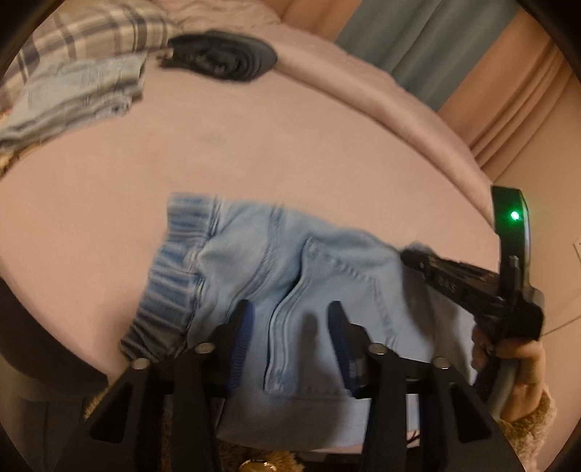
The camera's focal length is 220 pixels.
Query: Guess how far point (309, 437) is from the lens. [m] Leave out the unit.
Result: 0.109
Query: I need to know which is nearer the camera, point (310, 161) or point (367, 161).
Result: point (310, 161)
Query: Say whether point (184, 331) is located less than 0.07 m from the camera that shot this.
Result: No
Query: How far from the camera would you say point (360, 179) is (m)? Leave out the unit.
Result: 0.303
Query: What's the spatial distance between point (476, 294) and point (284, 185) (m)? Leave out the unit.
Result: 0.213
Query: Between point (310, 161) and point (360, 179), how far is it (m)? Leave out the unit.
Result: 0.082
